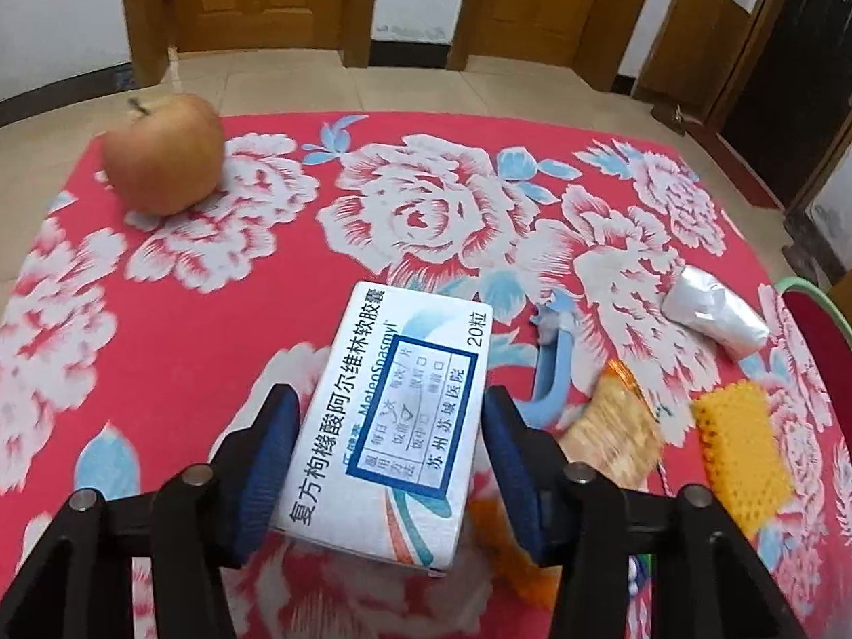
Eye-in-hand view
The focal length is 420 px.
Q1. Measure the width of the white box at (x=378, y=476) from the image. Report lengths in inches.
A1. Around 1.8 inches, I'd say.

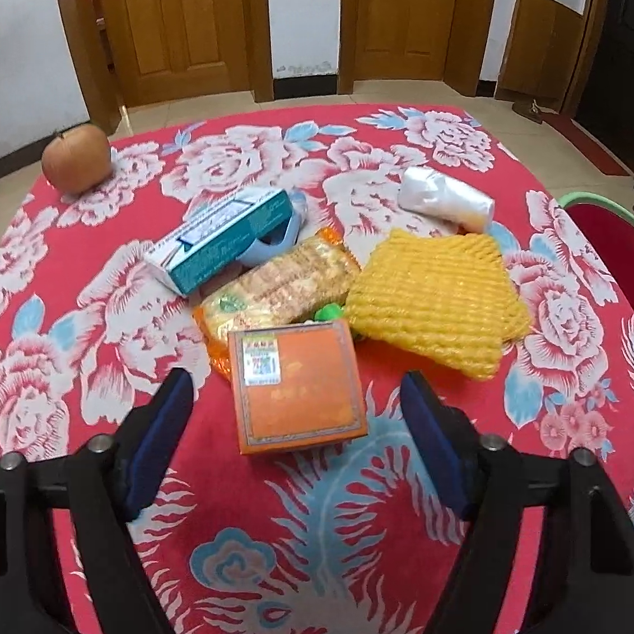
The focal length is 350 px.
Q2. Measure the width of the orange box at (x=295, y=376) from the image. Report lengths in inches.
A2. Around 1.7 inches, I'd say.

